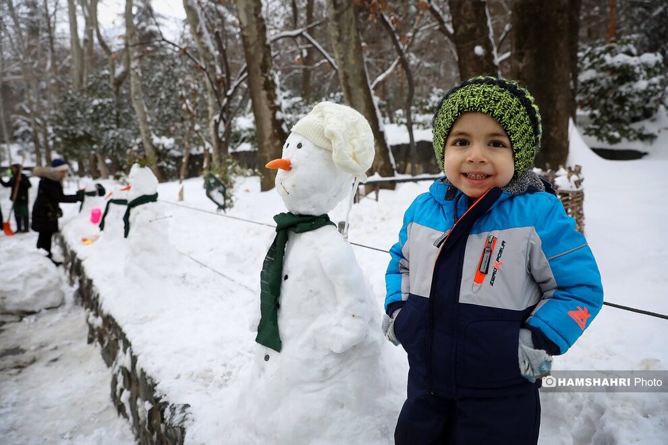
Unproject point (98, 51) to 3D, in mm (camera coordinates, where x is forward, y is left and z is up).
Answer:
(26891, 16415, 11940)

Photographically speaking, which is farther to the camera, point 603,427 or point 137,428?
point 137,428

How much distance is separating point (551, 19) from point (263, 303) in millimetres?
5239

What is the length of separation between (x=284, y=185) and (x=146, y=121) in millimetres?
11982

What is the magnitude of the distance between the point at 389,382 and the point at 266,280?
810 millimetres

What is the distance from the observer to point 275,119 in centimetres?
769

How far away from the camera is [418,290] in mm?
1409

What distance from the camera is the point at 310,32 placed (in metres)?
13.8

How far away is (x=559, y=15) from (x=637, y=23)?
12.6 meters

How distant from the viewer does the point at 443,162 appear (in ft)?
4.77

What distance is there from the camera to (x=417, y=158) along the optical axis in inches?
507

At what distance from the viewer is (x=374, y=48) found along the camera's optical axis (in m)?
15.1

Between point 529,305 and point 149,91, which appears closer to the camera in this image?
point 529,305

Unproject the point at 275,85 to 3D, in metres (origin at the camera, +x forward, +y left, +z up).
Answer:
(7.73, 1.17, 2.76)

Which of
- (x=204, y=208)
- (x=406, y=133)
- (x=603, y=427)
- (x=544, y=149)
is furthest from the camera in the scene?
(x=406, y=133)

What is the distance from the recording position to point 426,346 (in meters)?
1.35

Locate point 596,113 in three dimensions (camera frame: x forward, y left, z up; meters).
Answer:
(10.02, -6.83, 2.83)

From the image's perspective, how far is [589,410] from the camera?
71.5 inches

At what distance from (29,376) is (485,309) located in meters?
4.69

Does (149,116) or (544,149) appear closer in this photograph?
(544,149)

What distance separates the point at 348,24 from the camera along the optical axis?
21.8 ft

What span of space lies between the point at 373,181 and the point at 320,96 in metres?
11.0

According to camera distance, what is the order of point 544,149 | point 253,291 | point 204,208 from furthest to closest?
point 204,208 → point 544,149 → point 253,291
